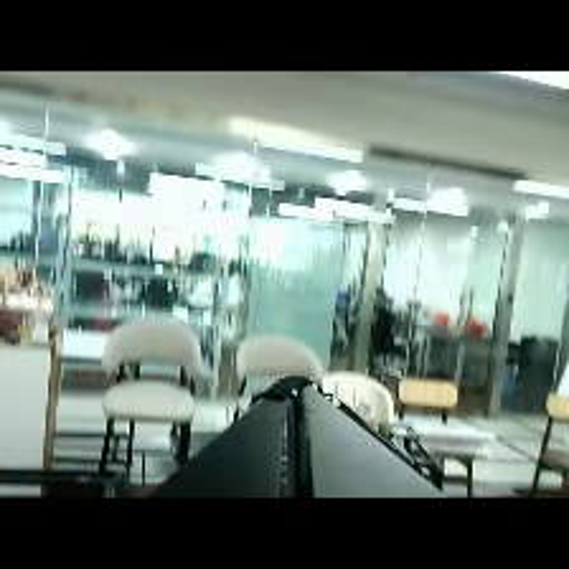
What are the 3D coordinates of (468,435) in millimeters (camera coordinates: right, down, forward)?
(943, 654, 2858)

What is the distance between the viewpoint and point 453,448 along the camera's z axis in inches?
111.78

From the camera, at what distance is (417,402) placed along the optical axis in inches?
120.02

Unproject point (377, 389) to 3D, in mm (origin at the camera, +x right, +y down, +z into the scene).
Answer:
(525, 449, 2934)

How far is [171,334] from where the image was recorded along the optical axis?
298.4 cm

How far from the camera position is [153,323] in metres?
2.98

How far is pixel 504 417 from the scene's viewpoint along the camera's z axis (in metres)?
4.12

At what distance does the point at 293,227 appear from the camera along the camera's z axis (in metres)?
3.75

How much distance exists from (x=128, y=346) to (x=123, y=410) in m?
0.40

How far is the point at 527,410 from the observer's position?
13.574ft

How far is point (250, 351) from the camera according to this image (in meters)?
2.97

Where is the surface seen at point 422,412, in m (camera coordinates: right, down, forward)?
(0.809, 0.607, 3.183)

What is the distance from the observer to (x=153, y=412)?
2.67 m
